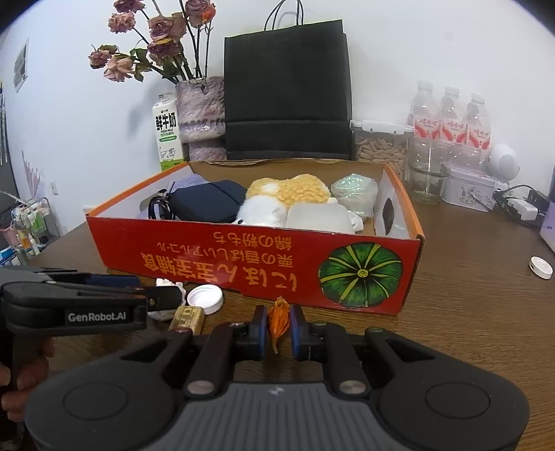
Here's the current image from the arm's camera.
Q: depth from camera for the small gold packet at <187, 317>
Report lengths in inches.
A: 7.3 in
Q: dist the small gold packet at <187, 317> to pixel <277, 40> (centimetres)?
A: 50.0 cm
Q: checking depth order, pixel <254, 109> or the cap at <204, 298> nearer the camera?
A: The cap at <204, 298>
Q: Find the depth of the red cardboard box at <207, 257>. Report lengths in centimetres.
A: 20.4 cm
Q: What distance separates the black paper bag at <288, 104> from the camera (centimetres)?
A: 43.6 cm
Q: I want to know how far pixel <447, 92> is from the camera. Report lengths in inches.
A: 14.6 in
